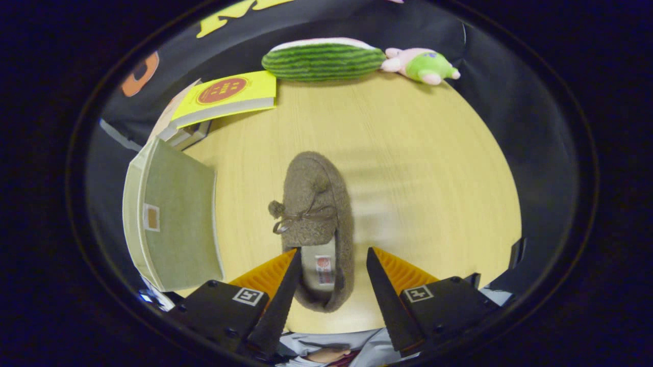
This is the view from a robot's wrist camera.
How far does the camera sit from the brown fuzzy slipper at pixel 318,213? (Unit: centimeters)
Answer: approximately 16.3 cm
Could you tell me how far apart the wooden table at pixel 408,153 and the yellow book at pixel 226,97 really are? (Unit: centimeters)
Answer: approximately 39.8 cm
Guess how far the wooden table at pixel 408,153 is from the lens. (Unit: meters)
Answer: approximately 0.247 m
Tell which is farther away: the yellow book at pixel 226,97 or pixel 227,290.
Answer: the yellow book at pixel 226,97
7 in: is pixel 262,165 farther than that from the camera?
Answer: yes
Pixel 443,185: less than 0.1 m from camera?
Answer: no
